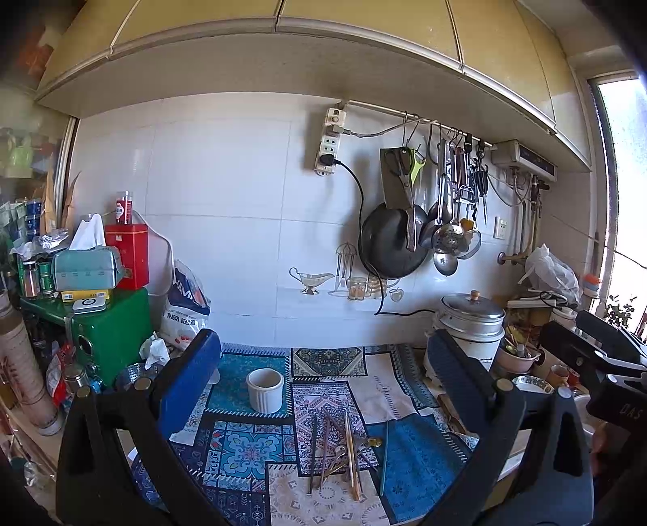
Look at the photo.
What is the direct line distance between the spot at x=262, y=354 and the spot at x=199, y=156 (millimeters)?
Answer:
633 millimeters
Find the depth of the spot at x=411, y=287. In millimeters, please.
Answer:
788 millimeters
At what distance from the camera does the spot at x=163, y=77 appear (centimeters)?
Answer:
42.1 centimeters
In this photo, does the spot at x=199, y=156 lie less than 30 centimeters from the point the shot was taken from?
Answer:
no
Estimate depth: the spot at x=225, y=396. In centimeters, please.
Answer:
56.2 centimeters
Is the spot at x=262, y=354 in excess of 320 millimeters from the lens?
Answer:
yes
